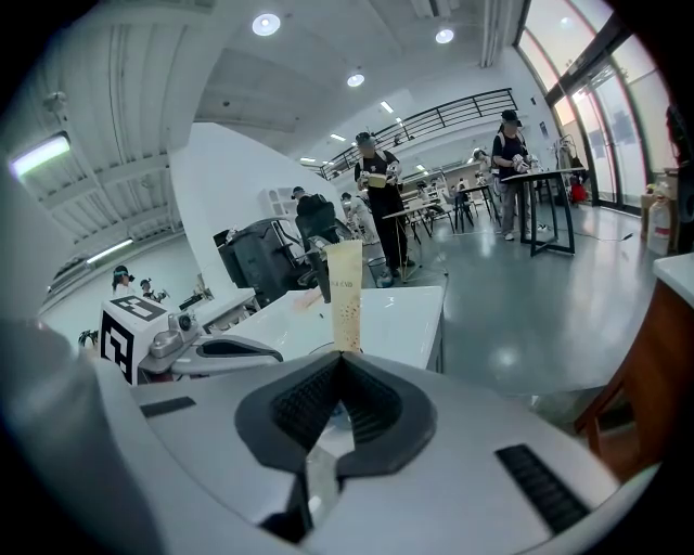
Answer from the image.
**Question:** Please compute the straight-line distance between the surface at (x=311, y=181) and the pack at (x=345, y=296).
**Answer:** 455.8 centimetres.

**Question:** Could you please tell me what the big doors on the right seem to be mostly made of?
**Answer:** Glass, with dark frames.

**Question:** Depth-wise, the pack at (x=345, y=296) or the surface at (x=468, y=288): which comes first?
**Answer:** The pack at (x=345, y=296).

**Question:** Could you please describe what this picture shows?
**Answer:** A gripper's dark jaws point toward a slim beige packet standing upright near a white table, in a bright, high-ceilinged workspace where several people are standing at tables.

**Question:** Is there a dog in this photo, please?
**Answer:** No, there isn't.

